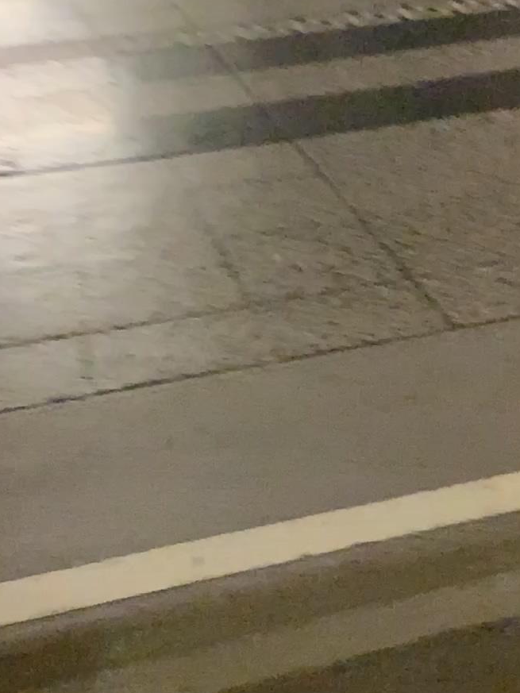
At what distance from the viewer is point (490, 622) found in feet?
3.93

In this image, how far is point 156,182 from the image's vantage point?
6.12ft

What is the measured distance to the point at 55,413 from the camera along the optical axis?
1.31 m

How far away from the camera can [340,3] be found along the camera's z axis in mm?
2740

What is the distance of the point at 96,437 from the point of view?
126cm

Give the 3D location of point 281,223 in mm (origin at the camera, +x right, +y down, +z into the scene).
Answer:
(29, -166, 1705)

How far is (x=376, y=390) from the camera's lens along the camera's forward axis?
1.30 meters

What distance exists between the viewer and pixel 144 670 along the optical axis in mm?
1129

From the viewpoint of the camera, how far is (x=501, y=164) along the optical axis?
1.86 m

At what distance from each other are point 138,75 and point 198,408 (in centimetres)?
120

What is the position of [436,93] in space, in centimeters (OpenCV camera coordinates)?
(31, -44, 217)

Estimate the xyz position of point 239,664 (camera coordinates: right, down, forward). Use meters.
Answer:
(-0.02, 0.29, 1.16)

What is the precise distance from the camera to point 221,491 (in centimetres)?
116
